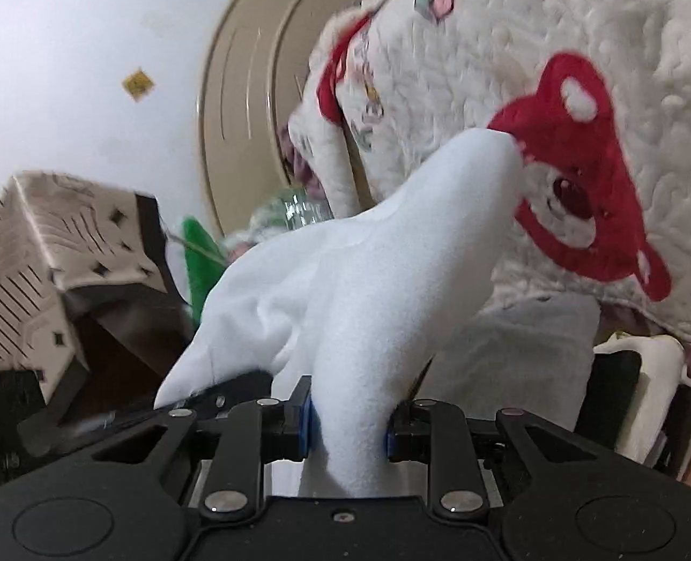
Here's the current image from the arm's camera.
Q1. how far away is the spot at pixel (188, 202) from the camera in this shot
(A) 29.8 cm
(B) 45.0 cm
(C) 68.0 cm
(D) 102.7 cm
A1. (D) 102.7 cm

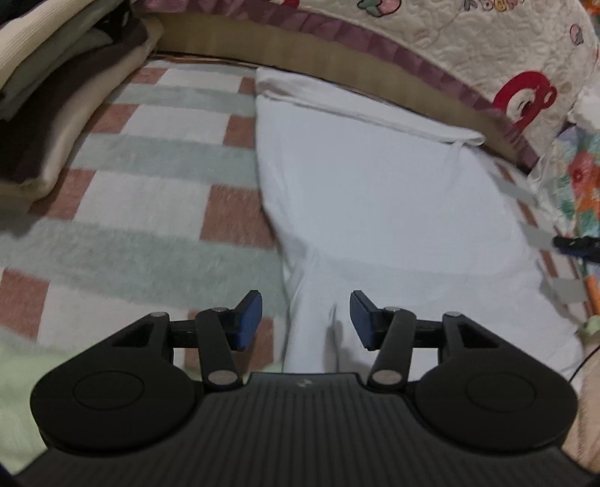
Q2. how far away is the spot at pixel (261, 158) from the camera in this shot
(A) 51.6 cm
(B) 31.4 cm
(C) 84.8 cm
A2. (B) 31.4 cm

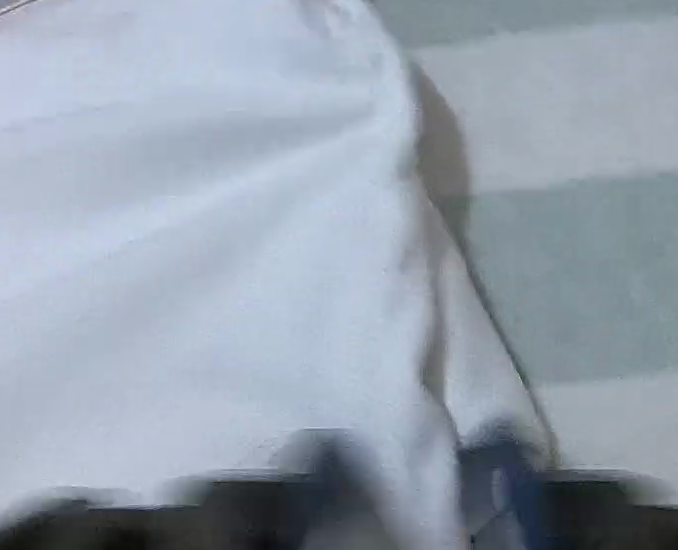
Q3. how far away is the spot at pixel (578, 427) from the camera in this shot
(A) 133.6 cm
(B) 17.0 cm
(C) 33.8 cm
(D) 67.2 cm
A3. (B) 17.0 cm

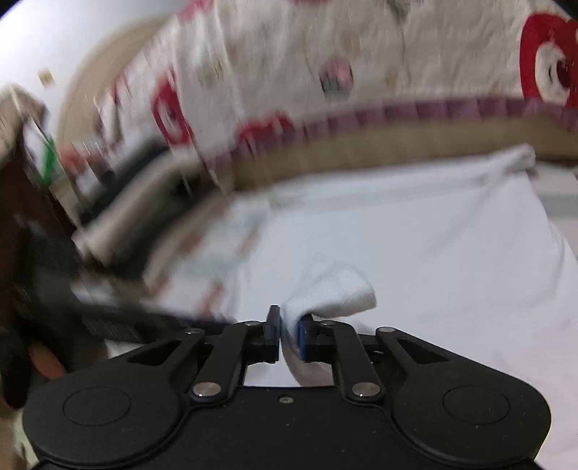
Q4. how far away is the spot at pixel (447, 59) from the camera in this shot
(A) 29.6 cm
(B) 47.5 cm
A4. (A) 29.6 cm

